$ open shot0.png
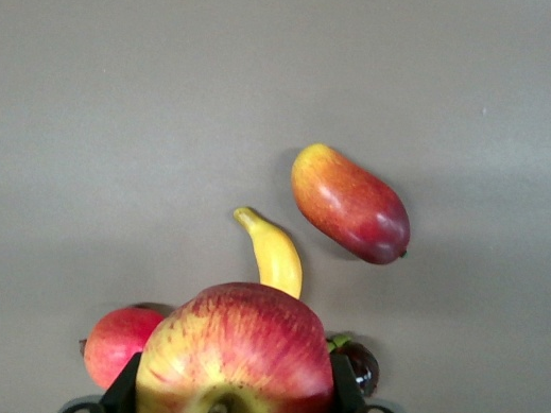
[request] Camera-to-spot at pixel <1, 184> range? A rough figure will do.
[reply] Roughly 40 centimetres.
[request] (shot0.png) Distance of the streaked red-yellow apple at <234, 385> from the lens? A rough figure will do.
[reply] Roughly 12 centimetres.
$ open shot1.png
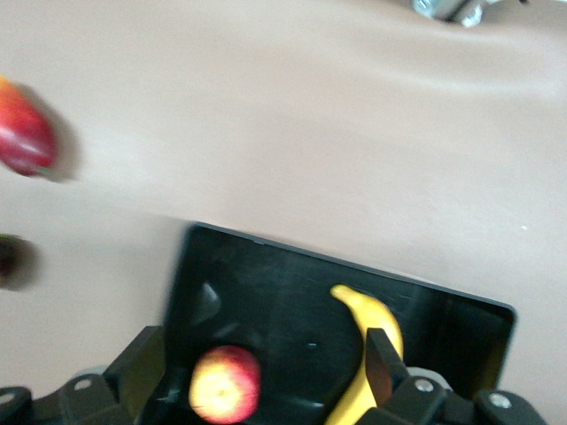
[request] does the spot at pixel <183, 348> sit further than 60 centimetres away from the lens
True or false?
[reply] False.
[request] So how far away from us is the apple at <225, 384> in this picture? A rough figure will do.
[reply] Roughly 35 centimetres.
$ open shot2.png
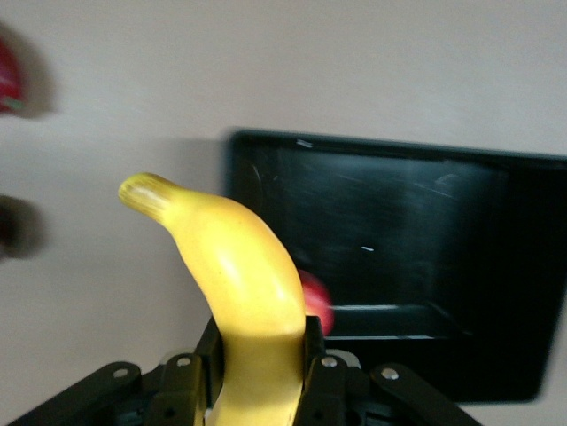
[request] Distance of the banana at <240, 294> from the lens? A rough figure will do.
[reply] Roughly 13 centimetres.
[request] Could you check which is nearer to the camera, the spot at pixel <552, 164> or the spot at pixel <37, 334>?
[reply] The spot at pixel <552, 164>.
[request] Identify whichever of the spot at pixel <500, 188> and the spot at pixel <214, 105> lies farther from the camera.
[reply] The spot at pixel <500, 188>.
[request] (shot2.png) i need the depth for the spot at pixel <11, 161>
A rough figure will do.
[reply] Roughly 32 centimetres.
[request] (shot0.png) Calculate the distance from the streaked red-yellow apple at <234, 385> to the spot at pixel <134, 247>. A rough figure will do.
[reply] Roughly 31 centimetres.
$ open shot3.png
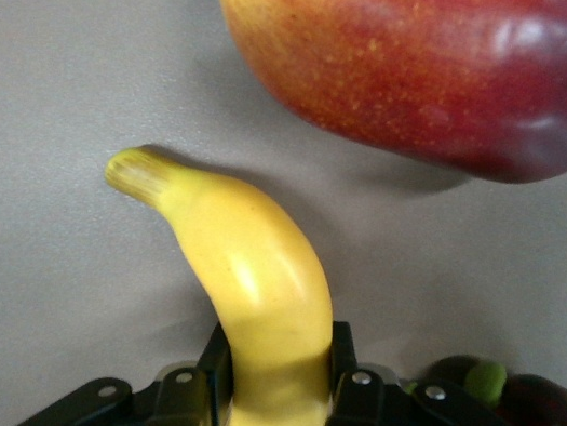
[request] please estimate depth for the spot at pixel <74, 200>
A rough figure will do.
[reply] Roughly 16 centimetres.
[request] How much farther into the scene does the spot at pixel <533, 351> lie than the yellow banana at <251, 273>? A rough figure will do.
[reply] Roughly 4 centimetres.
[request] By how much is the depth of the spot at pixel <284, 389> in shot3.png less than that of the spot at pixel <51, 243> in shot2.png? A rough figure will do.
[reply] 21 centimetres.
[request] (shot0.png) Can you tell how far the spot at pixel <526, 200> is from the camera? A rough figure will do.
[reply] Roughly 38 centimetres.
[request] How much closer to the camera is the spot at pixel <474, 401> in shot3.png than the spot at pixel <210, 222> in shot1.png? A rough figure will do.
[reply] 30 centimetres.
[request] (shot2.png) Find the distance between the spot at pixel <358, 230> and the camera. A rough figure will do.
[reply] Roughly 38 centimetres.
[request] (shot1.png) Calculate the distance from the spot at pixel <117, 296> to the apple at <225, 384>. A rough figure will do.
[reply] Roughly 17 centimetres.
